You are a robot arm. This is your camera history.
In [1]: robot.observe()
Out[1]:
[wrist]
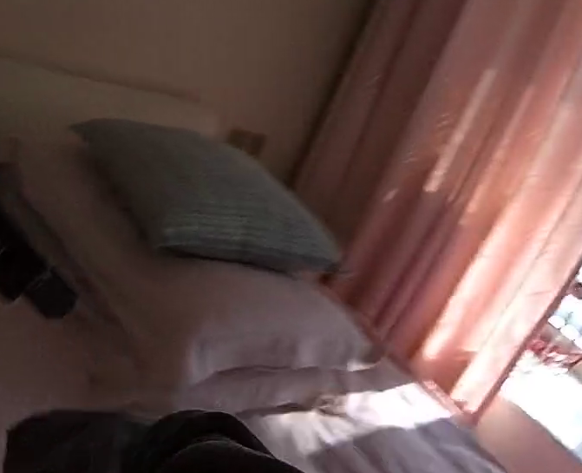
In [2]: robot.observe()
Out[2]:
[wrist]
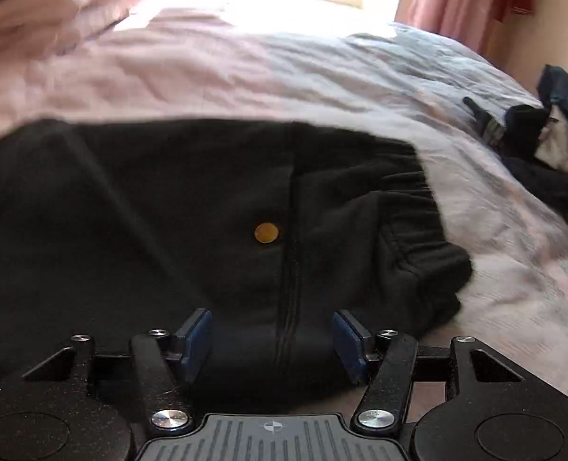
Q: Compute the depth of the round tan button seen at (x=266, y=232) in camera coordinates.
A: 0.7 feet
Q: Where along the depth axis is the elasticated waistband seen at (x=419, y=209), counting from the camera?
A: 0.7 feet
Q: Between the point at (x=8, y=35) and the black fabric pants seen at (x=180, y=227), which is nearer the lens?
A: the black fabric pants seen at (x=180, y=227)
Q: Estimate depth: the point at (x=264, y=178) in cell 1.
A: 3.6 feet
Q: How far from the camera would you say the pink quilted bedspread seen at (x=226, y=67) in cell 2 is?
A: 1.8 feet
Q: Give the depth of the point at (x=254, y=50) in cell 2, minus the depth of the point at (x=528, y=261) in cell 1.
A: -2.6 feet
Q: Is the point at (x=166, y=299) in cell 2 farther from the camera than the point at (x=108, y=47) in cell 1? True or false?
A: false
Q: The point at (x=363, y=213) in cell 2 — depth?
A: 0.7 feet
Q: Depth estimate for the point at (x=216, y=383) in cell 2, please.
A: 0.5 feet
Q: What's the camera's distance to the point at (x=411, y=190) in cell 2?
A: 0.8 feet
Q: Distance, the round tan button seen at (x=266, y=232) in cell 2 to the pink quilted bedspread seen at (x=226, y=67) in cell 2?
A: 1.4 feet
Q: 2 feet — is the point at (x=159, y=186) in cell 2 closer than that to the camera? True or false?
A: true
